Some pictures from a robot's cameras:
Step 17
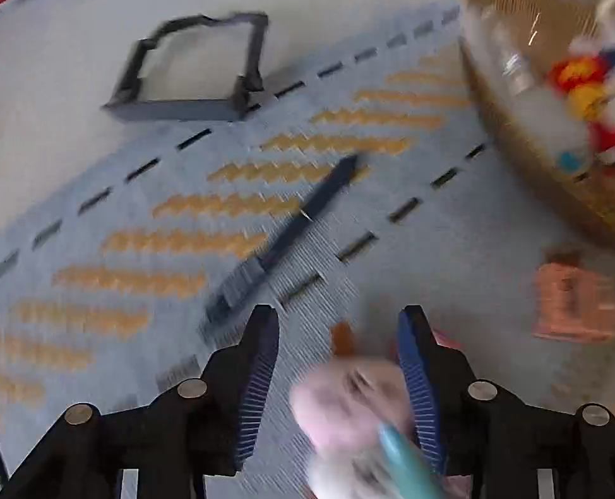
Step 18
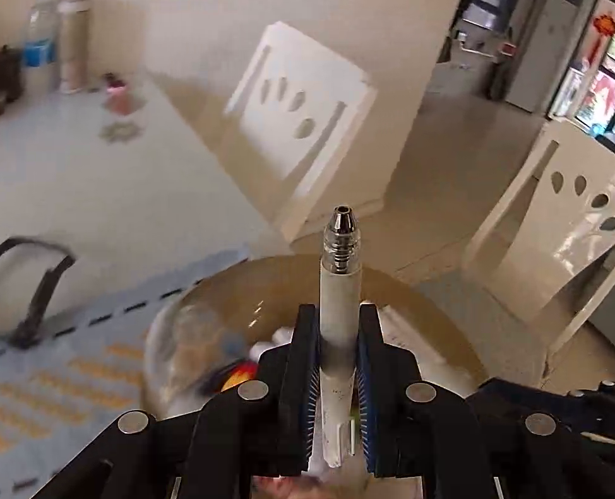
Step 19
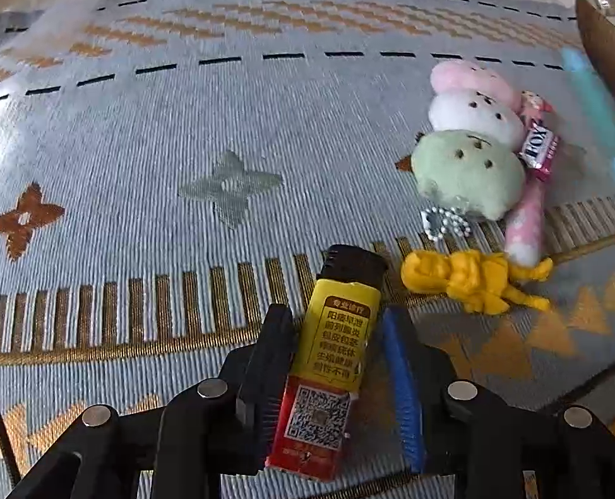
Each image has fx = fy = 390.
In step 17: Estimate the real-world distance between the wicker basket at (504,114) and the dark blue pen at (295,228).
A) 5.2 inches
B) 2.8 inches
A
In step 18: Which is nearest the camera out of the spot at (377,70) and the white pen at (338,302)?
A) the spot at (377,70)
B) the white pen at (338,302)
B
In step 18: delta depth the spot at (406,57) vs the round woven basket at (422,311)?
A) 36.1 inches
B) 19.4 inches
A
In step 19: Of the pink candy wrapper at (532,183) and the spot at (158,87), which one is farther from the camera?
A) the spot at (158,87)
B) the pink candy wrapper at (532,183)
A
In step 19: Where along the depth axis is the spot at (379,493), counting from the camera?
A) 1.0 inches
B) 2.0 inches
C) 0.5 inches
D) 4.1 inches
D
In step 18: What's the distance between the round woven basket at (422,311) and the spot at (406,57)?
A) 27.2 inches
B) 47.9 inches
B
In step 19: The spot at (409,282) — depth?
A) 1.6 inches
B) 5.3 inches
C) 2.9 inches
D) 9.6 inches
B
